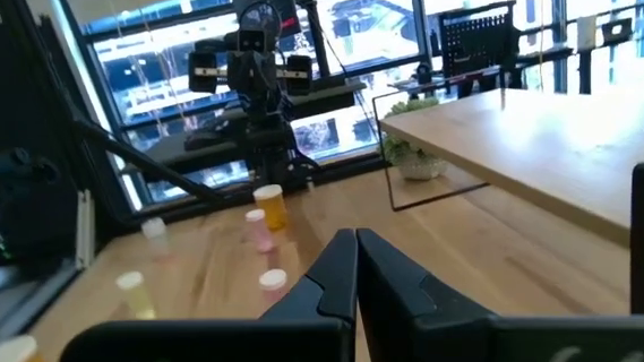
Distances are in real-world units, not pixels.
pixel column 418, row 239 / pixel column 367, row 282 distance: 0.420 metres
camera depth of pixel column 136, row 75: 3.001 metres
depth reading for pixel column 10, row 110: 2.230 metres
